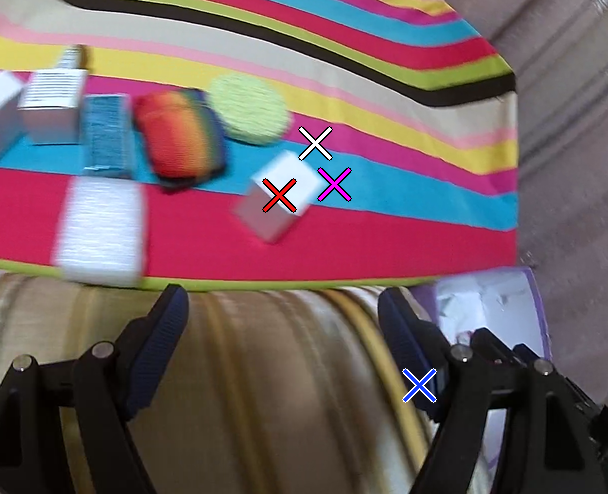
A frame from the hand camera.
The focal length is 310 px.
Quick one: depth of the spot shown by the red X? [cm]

18.3 cm

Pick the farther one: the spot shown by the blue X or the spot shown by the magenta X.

The spot shown by the magenta X

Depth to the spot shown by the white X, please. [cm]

28.1 cm

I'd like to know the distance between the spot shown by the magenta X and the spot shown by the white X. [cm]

4.5 cm

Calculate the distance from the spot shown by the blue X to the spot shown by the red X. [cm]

13.6 cm

